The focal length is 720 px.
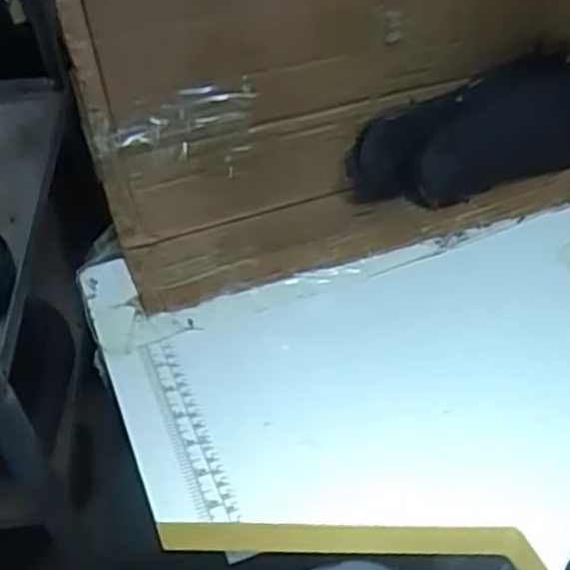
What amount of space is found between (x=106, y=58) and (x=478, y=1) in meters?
0.34

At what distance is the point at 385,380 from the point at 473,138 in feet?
0.84

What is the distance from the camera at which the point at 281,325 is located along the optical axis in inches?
23.57

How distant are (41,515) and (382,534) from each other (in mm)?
577

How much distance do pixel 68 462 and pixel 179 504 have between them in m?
0.85

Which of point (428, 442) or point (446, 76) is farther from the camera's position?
point (446, 76)

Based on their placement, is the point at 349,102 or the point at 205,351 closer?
the point at 205,351

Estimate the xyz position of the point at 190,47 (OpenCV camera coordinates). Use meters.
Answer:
(-0.083, -0.208, 0.640)

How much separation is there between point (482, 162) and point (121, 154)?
0.34 metres

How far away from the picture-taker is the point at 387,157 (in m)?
0.67

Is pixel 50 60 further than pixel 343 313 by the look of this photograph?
Yes

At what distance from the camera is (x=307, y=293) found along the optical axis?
1.994 feet

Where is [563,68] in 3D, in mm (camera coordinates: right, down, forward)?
(269, -209, 688)

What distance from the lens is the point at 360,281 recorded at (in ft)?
2.02

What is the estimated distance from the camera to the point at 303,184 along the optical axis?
2.260 ft

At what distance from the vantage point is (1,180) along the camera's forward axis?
3.458 feet

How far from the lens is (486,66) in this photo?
0.68 m

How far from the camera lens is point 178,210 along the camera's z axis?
0.65m

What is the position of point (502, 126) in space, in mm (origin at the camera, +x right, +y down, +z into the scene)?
(211, -154, 692)

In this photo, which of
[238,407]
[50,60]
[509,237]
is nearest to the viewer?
[238,407]

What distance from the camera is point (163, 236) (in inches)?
25.81

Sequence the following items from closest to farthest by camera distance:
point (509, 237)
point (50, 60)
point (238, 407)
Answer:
point (238, 407), point (509, 237), point (50, 60)

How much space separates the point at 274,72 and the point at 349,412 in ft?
0.97
